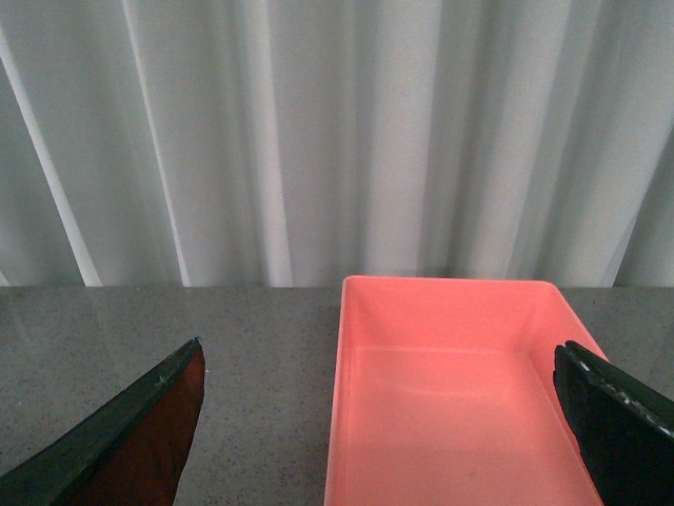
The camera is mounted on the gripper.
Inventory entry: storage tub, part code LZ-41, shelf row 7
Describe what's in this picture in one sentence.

An empty coral-pink plastic bin sits on a speckled grey surface in front of a pale grey curtain, with two dark gripper fingers at the lower edges.

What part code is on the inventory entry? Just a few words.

LZ-41

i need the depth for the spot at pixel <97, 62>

About 20.6 inches

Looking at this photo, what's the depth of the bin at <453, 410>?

About 17.9 inches

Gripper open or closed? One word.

Open

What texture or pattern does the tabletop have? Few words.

Fine grey speckles

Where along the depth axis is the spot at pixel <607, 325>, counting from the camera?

About 22.9 inches

